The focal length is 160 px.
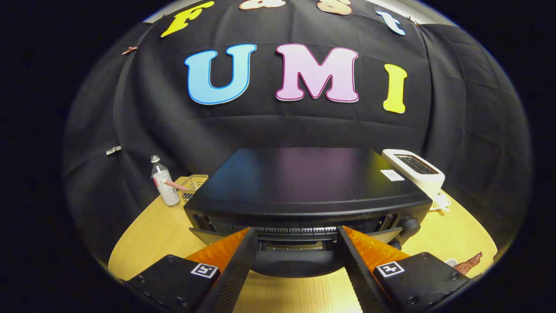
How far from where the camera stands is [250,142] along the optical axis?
2.210 ft

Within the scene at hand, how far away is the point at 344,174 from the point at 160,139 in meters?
0.80

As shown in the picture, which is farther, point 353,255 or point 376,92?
point 376,92

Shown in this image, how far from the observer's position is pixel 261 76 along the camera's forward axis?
0.57 metres

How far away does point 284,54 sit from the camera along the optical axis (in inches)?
21.07

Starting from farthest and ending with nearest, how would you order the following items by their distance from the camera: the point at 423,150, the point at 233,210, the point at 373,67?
the point at 423,150 → the point at 373,67 → the point at 233,210

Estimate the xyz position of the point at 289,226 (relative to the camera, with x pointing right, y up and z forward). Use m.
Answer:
(0.011, -0.084, 0.155)

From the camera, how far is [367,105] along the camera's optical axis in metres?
0.61

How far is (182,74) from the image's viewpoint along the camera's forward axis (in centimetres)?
54.2

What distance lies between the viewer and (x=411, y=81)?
545 mm

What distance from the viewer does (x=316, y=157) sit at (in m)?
0.29

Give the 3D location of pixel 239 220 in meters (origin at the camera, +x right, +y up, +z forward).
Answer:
(-0.044, -0.079, 0.161)

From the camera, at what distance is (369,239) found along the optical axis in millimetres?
101

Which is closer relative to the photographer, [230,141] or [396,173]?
[396,173]

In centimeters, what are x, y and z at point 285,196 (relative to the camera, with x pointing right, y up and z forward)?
(0.8, -5.4, 18.3)

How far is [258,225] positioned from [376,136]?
723mm

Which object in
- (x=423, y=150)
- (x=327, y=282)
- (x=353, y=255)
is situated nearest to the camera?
(x=353, y=255)

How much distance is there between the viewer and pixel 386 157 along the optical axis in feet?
1.27

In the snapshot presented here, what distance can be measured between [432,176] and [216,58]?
0.86m

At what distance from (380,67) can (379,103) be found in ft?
0.69

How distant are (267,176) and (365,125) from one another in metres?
0.60

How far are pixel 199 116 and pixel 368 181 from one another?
2.207ft

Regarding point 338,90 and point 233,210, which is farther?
point 338,90
